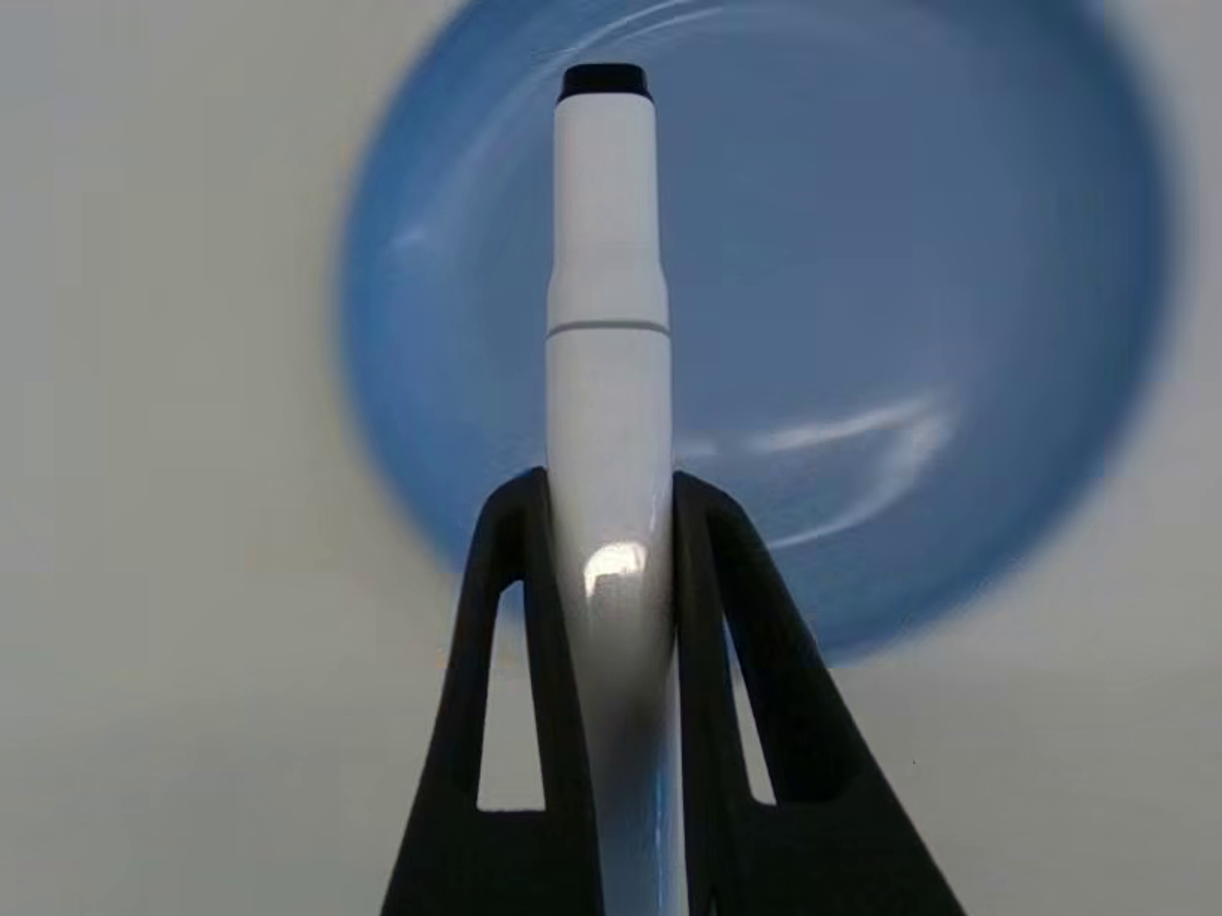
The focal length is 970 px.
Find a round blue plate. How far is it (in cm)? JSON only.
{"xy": [966, 300], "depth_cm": 23.6}
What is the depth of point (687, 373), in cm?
25.4
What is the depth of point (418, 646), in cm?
26.9
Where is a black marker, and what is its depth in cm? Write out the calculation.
Position in the image: (606, 390)
Endpoints: (553, 520), (670, 516)
Apparent span = √((670 − 553)² + (520 − 516)²) = 117 px
Actual span ≈ 1.3 cm
Distance from the camera = focal length × actual span ÷ apparent span = 970 × 1.3 ÷ 117 = 10.8 cm
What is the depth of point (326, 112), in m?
0.29
